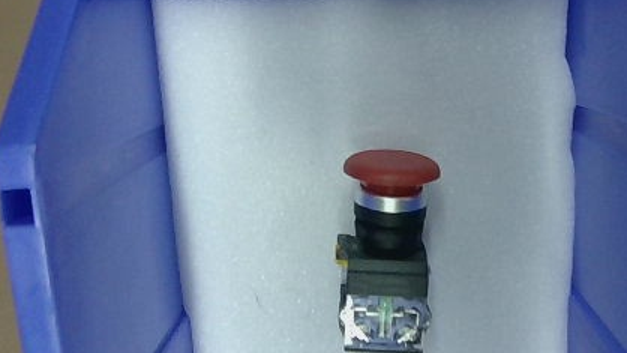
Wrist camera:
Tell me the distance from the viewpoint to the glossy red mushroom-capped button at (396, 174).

0.263 m

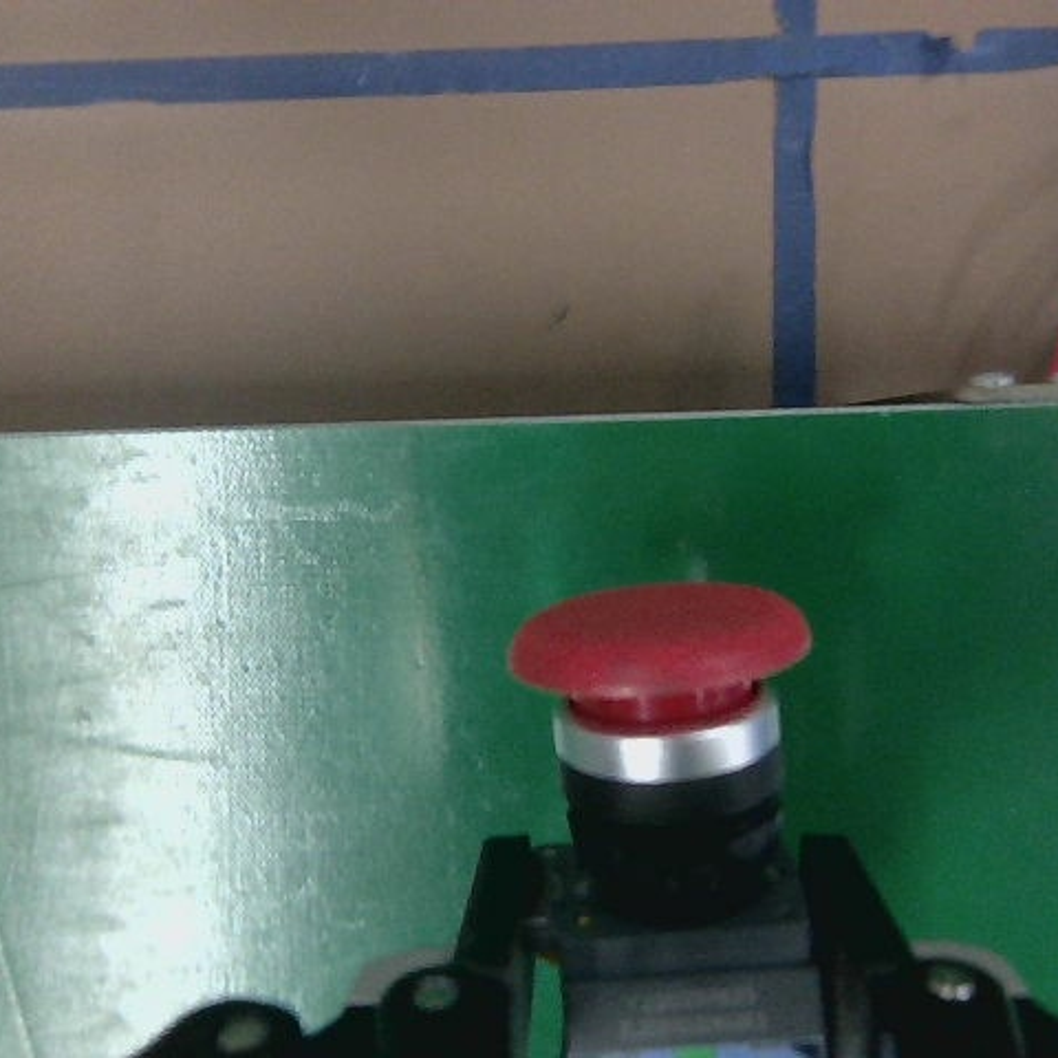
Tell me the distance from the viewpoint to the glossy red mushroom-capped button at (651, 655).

0.134 m

